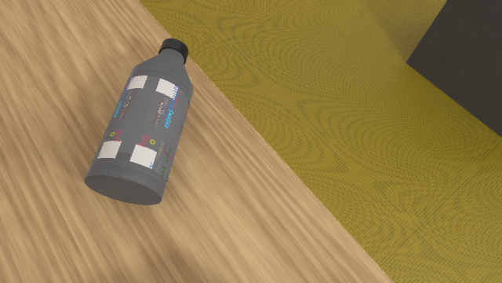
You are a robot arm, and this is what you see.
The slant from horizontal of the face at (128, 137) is 2 degrees.
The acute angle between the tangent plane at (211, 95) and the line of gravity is 90 degrees.
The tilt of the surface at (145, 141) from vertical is 64 degrees.
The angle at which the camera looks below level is 60 degrees.
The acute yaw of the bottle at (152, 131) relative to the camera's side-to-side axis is 82 degrees.
